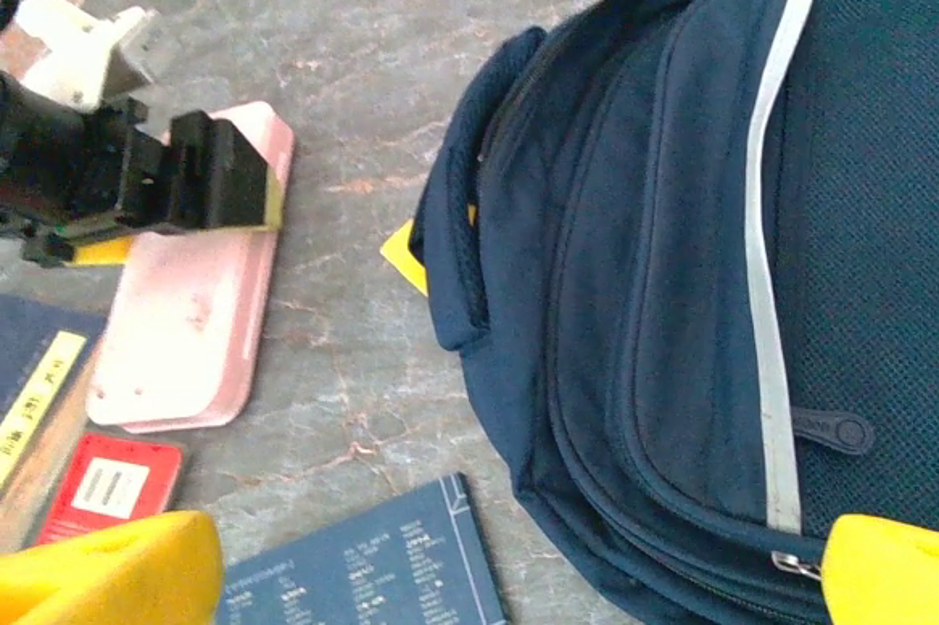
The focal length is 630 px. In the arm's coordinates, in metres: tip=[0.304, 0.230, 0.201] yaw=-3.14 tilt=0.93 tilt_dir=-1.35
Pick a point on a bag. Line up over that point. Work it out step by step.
Bag: pixel (732, 284)
Where the gripper would land: (637, 580)
Offset right in the picture ~ 0.042 m
Offset up in the picture ~ 0.093 m
Picture right, in the arm's axes = (cos(yaw), sin(yaw)) = (cos(-3.14), sin(-3.14)) = (-1.000, -0.002)
Picture up, in the arm's axes = (-sin(yaw), cos(yaw)) = (0.002, -1.000)
Move = offset right * picture right + offset up * picture up = 0.042 * (-1.000, -0.002) + 0.093 * (0.002, -1.000) = (-0.042, -0.093) m
Goal = tip + move = (0.304, 0.230) + (-0.042, -0.093) = (0.262, 0.137) m
Distance to move = sqrt((-0.042)**2 + (-0.093)**2) = 0.102 m
Lined up already (within 0.02 m)? 0.102 >= 0.02, so no
